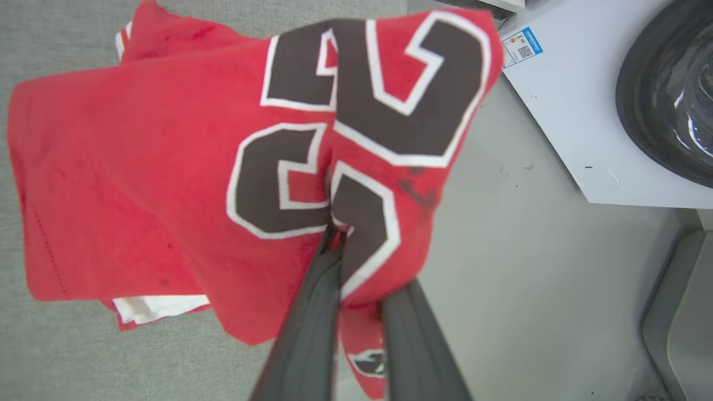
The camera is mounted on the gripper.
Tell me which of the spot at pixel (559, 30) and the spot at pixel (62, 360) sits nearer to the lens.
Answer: The spot at pixel (62, 360)
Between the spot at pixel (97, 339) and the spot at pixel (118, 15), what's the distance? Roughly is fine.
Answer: Roughly 19 centimeters
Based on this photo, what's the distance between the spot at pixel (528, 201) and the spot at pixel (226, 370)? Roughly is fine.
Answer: Roughly 83 centimeters
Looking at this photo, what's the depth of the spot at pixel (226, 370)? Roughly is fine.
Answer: Roughly 18 centimeters
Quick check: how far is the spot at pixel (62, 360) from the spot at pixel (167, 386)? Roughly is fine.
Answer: Roughly 6 centimeters
